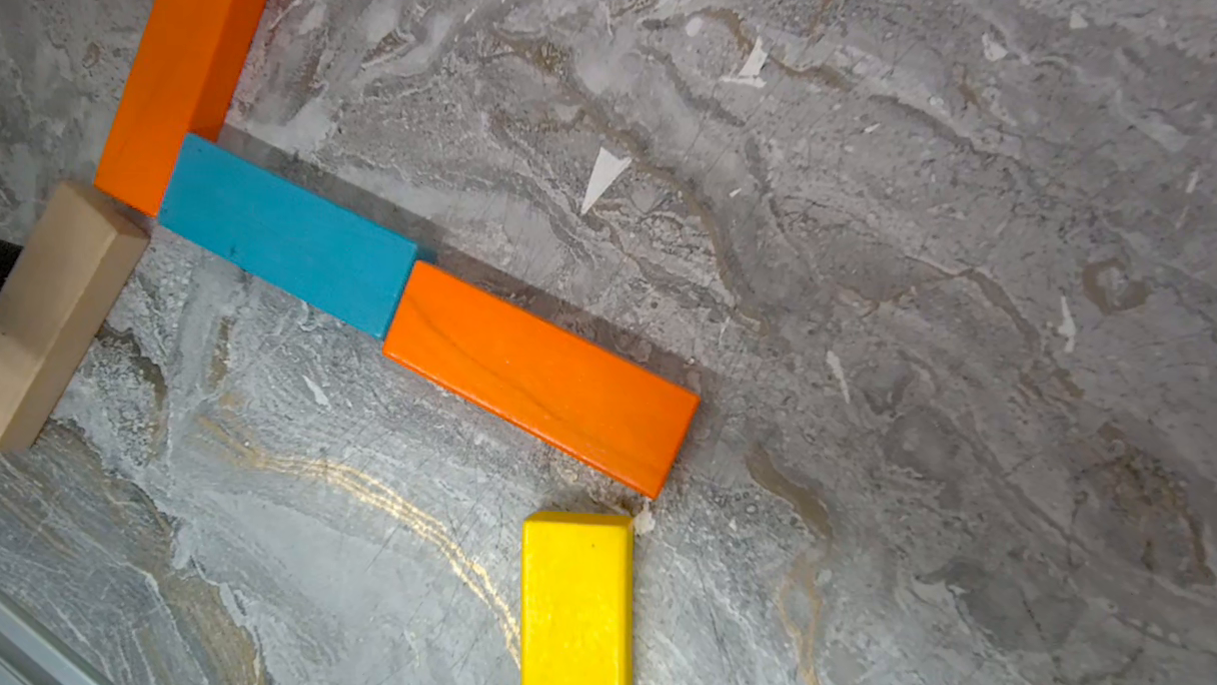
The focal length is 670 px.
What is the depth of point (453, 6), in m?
0.21
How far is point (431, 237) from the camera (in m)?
0.21
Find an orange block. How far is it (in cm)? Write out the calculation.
Position in the image: (611, 413)
Edge pixels: (397, 310), (678, 448)
Size in pixels = √((678 − 397)² + (448 − 310)²) = 313 px
True size ≈ 8.9 cm
Depth = focal length × true size ÷ size in pixels = 670 × 8.9 ÷ 313 = 19.1 cm
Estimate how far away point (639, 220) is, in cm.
19.5
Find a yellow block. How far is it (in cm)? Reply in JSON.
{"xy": [576, 551], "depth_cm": 18.3}
